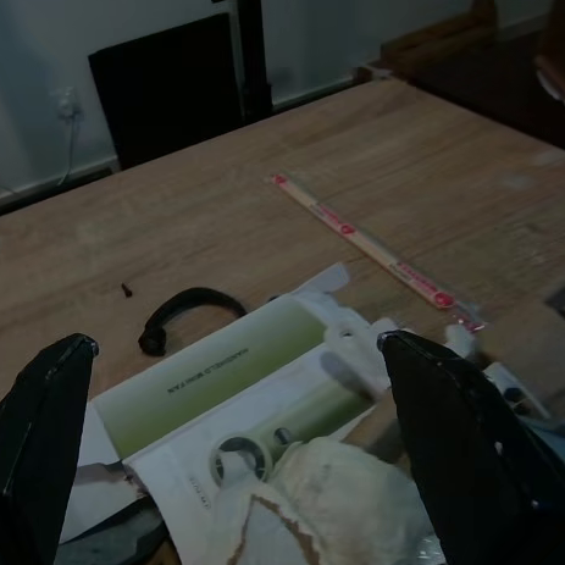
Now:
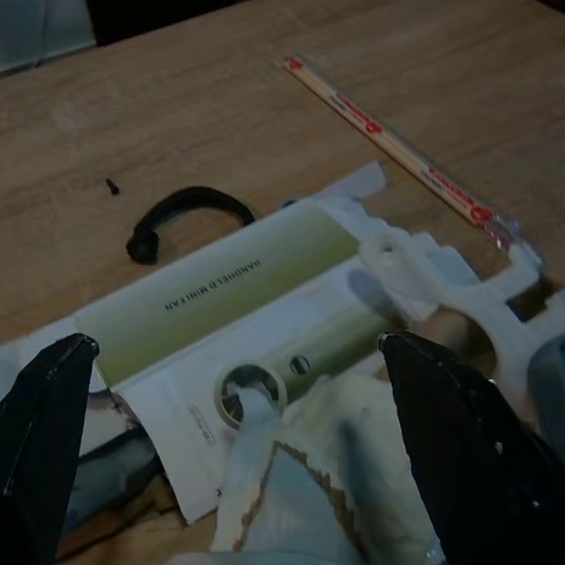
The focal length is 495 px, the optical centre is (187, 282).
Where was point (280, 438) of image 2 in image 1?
[256, 492]
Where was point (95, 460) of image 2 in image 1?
[112, 528]
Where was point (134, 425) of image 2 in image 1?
[144, 494]
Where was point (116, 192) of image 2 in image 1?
[130, 295]
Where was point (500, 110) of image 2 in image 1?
[458, 209]
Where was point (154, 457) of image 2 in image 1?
[161, 522]
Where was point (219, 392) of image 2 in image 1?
[213, 462]
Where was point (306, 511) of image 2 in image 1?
[280, 554]
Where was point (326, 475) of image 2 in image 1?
[295, 522]
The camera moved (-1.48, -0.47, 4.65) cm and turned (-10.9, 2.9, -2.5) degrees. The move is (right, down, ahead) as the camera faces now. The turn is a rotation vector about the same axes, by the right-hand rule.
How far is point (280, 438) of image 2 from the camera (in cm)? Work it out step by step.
Same point in image 1: (256, 492)
Lens distortion: small
Without the rotation = (256, 492) rotated by (10.9, -2.9, 2.5) degrees = (221, 389)
Shift in x = 221 − 280 = -59 px
Pixels from centre = 221 − 187 = 34 px
Depth = (focal length × move right − pixels from centre × move ahead) ÷ shift = (495 × (-1.48) − 34 × 4.65) ÷ (-59) = (-732.6 − 158.1) ÷ (-59) = -890.7 ÷ (-59) = 15.1 cm
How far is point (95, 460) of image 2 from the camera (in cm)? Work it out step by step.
Same point in image 1: (112, 528)
Lens distortion: small
Without the rotation = (112, 528) rotated by (10.9, -2.9, 2.5) degrees = (84, 417)
Shift in y = 417 − 460 = -43 px
Pixels from centre = 417 − 282 = 135 px
Depth = (focal length × move down − pixels from centre × move ahead) ÷ shift = (495 × (-0.47) − 135 × 4.65) ÷ (-43) = (-232.65 − 627.75) ÷ (-43) = -860.4 ÷ (-43) = 20.0 cm
